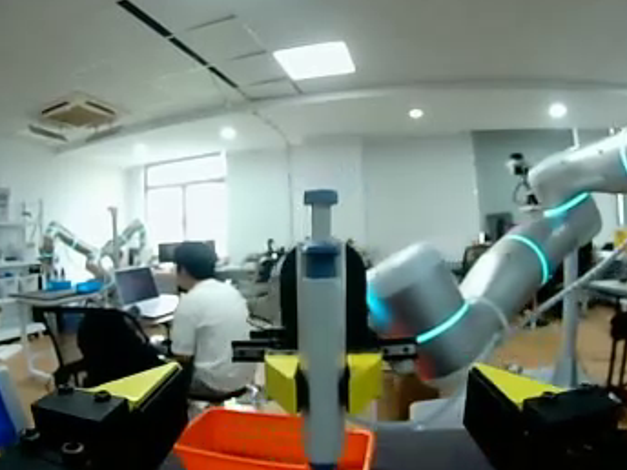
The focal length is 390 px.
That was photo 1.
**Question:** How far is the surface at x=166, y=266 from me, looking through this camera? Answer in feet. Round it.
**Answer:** 18

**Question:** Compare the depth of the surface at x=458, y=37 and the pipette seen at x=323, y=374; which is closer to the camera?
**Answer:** pipette seen at x=323, y=374

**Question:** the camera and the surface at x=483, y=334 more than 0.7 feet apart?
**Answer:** yes

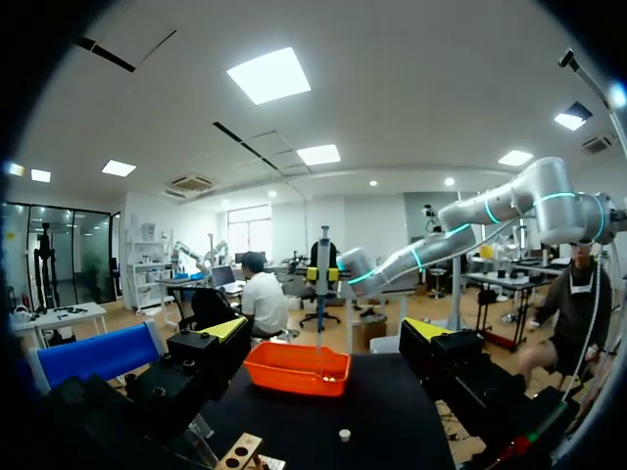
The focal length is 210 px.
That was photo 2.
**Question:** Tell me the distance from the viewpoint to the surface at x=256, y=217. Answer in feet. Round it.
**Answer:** 18

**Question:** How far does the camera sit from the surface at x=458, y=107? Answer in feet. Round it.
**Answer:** 5

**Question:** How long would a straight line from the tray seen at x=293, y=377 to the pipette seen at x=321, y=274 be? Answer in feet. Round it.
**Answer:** 1

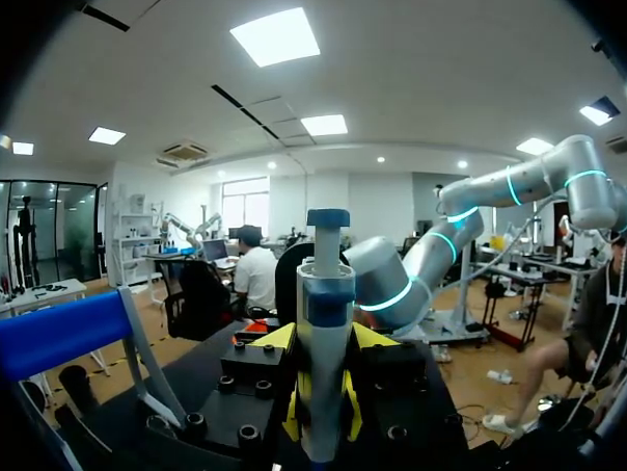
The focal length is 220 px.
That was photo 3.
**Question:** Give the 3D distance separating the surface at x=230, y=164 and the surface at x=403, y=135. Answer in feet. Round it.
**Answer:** 11

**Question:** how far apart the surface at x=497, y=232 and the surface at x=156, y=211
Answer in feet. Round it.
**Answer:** 27

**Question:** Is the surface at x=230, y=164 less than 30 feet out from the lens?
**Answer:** yes

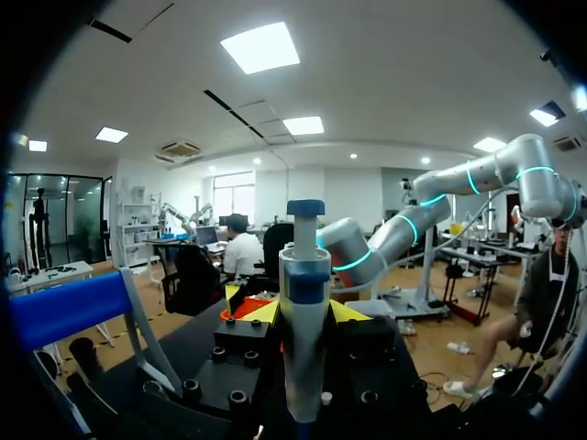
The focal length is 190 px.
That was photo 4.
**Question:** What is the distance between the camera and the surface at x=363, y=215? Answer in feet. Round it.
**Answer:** 17

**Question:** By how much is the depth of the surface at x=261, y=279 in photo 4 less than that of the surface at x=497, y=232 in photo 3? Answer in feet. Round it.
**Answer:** 13

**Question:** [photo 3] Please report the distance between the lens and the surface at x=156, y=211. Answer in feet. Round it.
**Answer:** 13

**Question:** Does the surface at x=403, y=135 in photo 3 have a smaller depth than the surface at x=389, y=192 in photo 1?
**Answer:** yes

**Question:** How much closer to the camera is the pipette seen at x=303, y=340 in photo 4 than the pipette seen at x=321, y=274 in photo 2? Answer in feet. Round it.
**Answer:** 1

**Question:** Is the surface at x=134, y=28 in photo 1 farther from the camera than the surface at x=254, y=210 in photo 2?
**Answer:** no

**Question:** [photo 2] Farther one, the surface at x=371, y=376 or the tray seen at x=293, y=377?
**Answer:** surface at x=371, y=376

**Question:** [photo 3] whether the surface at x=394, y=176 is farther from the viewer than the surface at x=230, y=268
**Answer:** yes

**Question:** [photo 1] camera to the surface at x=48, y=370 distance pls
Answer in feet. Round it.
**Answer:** 9

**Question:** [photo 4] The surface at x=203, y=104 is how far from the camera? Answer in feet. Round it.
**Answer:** 6

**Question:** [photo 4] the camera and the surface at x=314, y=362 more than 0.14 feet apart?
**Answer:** yes

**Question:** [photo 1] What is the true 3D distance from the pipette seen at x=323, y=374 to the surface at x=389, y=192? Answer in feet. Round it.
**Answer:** 17

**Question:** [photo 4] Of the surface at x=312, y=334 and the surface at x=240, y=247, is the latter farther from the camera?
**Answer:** yes

